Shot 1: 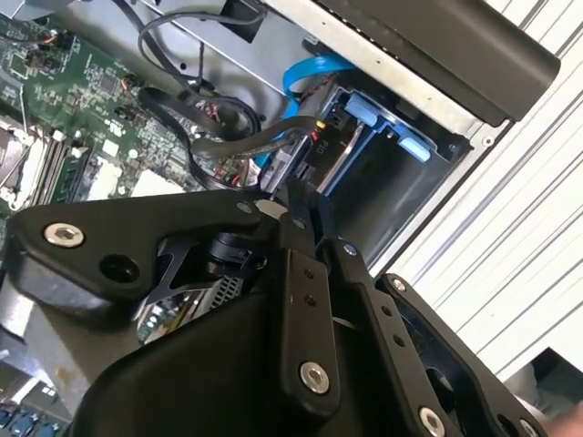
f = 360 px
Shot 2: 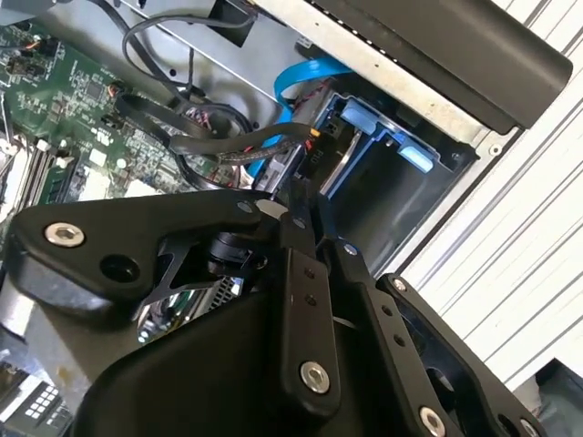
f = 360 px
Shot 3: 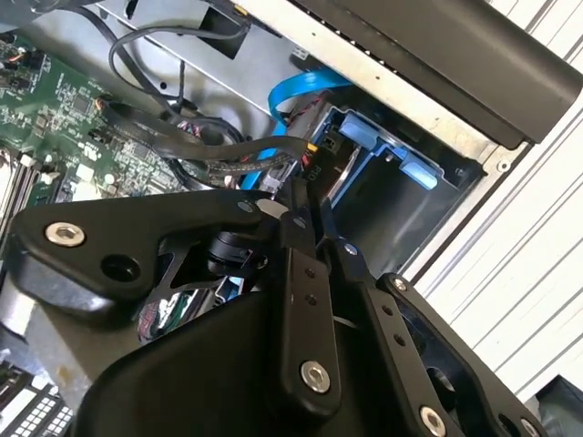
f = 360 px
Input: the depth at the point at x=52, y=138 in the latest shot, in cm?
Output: Roughly 30.5 centimeters from the viewpoint.
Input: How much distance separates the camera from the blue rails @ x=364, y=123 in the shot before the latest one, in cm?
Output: I'd estimate 16.0 centimeters.
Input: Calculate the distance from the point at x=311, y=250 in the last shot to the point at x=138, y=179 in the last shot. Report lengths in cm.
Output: Roughly 24.9 centimeters.
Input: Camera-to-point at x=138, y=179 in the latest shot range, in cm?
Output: About 31.1 centimeters from the camera.
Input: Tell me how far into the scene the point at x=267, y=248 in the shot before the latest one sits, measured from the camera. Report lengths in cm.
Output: Estimated at 11.0 centimeters.
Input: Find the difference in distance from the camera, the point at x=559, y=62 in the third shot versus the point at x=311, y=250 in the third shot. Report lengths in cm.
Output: Something like 2.6 centimeters.
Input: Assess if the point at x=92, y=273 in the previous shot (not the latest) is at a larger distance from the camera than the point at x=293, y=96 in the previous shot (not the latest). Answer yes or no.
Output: no
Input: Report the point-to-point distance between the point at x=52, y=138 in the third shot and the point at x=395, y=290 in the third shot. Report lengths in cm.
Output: Approximately 31.7 centimeters.
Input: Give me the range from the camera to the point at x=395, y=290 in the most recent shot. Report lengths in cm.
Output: Close to 11.4 centimeters.
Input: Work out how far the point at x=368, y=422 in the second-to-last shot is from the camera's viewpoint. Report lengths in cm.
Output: I'd say 6.9 centimeters.
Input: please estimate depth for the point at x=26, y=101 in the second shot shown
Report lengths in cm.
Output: It's about 31.1 centimeters away.
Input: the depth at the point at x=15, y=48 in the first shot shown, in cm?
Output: Maybe 31.2 centimeters.
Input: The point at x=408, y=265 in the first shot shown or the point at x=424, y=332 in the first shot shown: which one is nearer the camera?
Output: Looks like the point at x=424, y=332 in the first shot shown.
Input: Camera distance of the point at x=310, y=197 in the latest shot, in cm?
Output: That's 16.2 centimeters.
